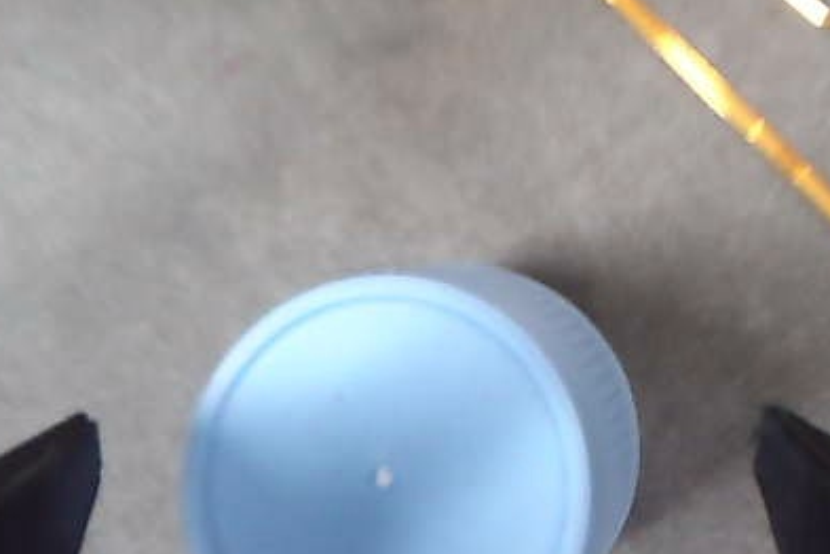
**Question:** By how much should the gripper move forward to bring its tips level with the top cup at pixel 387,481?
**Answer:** Estimated 0.010m.

